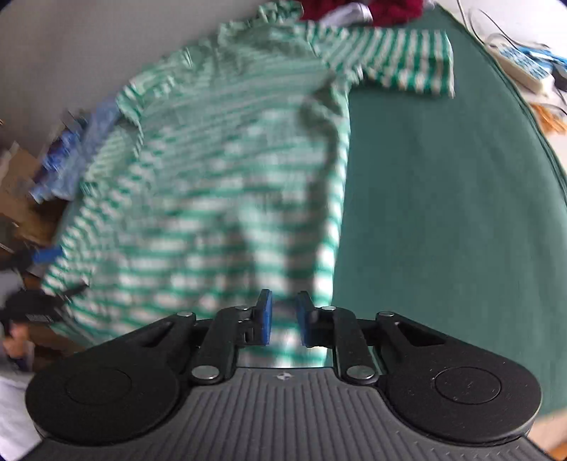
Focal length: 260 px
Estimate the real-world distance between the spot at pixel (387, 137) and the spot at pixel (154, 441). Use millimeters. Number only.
266

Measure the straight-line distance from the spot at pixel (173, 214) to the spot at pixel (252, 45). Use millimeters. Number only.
344

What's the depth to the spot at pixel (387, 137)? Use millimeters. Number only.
228

